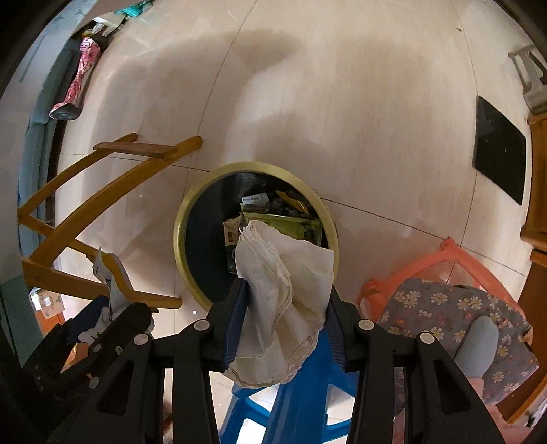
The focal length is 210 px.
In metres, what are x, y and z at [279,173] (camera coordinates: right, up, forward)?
(-0.004, 0.084, 0.280)

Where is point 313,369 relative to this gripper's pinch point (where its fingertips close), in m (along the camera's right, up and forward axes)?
(0.071, -0.278, 0.280)

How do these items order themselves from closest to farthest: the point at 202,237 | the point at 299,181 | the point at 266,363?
the point at 266,363
the point at 299,181
the point at 202,237

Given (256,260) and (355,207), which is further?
(355,207)

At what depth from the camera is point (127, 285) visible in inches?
20.47

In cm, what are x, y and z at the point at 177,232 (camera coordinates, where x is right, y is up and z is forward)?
(-18.0, 0.3, 32.8)

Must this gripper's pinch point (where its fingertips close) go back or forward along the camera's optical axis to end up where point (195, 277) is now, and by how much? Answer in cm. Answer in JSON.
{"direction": "forward", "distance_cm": 22.8}

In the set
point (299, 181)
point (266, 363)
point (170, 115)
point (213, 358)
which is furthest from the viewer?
point (170, 115)

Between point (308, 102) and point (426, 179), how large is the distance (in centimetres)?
39.9

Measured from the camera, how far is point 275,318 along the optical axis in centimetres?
10.2

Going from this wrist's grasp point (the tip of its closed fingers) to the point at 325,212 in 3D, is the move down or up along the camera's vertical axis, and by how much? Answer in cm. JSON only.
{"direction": "up", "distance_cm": 6.5}

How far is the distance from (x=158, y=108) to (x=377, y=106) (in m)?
0.80

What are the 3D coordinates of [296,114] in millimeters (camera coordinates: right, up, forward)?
(39, 340, 522)

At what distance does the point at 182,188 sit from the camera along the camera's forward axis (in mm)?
641

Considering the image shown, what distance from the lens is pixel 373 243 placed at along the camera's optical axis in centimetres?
53.3

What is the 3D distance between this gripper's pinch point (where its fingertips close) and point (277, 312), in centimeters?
2.7

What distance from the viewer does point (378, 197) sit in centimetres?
51.3

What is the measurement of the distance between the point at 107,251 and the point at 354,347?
1227 mm

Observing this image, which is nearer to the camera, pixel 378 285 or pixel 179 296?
pixel 378 285

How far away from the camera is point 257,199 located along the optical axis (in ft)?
1.49

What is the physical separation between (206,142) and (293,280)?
63.0cm

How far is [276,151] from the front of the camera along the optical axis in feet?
1.81

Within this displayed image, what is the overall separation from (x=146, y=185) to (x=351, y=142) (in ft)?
2.46

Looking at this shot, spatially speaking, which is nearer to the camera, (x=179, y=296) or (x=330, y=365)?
(x=330, y=365)

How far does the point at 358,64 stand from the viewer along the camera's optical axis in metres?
0.45

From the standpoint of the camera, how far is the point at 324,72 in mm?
478

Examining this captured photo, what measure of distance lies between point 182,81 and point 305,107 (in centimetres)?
51.7
